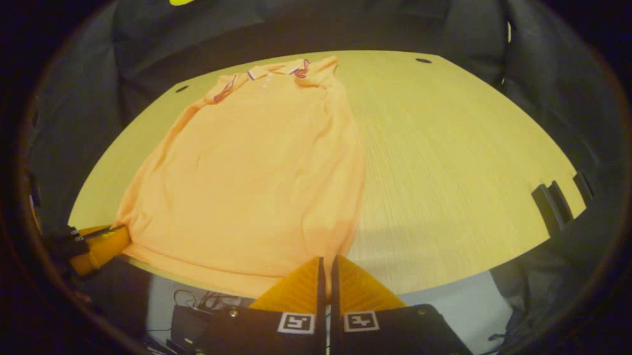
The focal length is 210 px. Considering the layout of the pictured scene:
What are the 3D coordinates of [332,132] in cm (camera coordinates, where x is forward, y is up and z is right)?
(26.1, 6.7, 2.2)

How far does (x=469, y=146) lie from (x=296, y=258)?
0.872 feet

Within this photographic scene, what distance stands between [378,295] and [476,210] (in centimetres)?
15.2

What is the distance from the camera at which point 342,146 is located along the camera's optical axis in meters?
0.243

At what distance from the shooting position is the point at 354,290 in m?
0.094

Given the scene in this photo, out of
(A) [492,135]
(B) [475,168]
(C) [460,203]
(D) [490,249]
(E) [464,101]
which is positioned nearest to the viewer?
(D) [490,249]

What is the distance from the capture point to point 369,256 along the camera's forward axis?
0.151 m

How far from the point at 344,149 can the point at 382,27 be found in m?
0.637

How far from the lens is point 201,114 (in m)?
0.356

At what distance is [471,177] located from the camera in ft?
0.603

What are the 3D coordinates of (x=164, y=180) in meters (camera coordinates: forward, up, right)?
(0.234, -0.007, -0.223)

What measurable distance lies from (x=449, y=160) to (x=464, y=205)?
7.1 cm

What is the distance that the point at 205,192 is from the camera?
21.4 centimetres

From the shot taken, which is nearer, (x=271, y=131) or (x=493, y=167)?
(x=493, y=167)

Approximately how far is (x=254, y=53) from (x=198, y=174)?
64.0 cm

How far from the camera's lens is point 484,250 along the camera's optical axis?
0.128 metres

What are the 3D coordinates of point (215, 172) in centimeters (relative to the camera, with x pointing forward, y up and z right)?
(23.5, 0.7, -12.9)

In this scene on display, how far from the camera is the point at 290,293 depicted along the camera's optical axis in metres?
0.093

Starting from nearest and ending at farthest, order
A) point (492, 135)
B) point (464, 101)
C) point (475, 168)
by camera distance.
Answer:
point (475, 168)
point (492, 135)
point (464, 101)

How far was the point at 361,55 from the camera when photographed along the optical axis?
20.88 inches

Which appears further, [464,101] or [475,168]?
[464,101]

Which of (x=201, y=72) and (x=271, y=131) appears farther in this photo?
(x=201, y=72)

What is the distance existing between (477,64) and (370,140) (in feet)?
2.391
